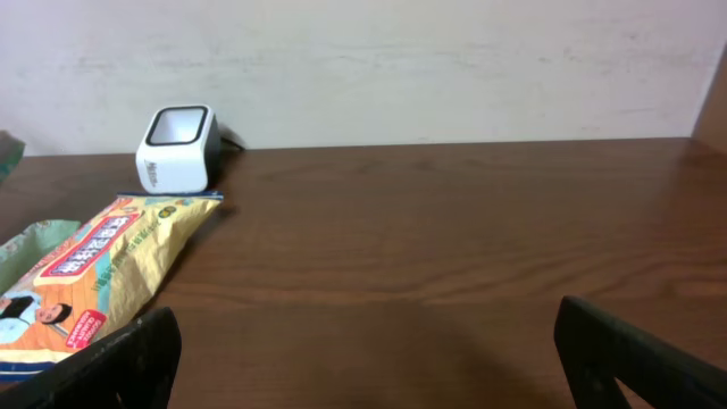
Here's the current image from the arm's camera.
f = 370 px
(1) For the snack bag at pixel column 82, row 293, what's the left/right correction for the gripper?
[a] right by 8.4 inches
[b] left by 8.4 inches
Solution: [b] left by 8.4 inches
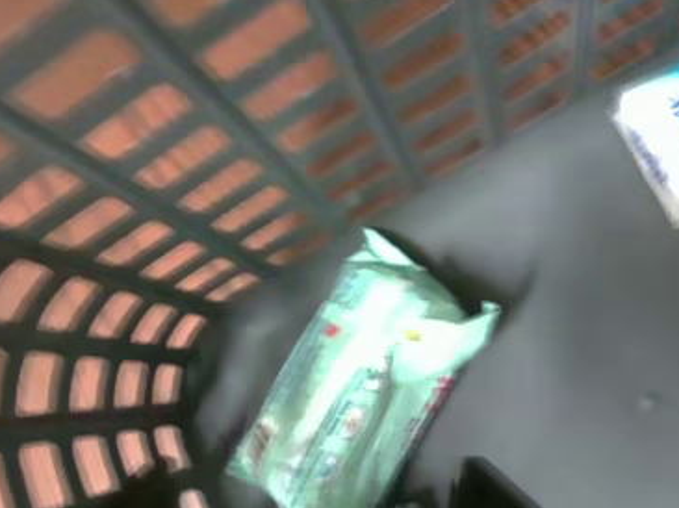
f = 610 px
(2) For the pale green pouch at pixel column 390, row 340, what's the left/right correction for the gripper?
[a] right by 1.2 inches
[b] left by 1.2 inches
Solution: [a] right by 1.2 inches
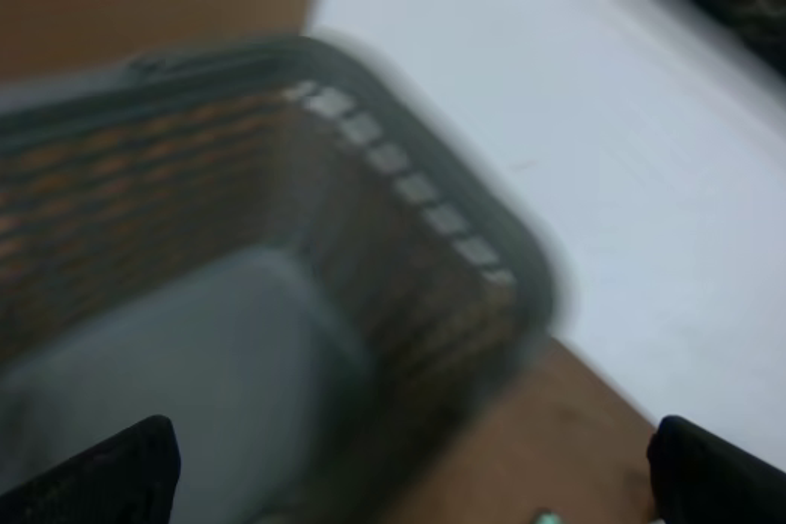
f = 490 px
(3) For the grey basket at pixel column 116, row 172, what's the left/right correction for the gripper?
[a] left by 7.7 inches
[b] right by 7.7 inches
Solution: [a] left by 7.7 inches
